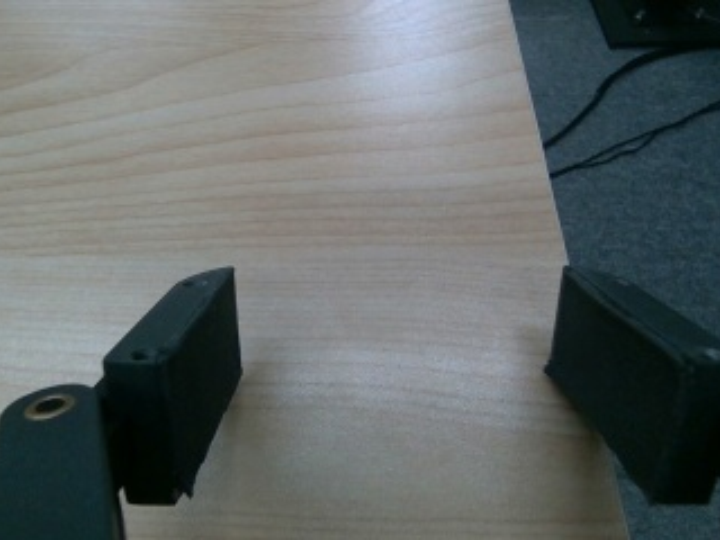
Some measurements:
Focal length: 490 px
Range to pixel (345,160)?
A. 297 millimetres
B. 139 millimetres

B

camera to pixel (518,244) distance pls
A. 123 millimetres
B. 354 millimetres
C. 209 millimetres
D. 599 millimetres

A

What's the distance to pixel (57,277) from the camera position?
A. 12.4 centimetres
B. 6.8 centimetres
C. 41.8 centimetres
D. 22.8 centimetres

A

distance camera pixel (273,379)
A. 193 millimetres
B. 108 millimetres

B

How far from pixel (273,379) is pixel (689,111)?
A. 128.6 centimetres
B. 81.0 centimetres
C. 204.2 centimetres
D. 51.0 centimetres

A

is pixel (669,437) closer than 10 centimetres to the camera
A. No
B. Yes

B

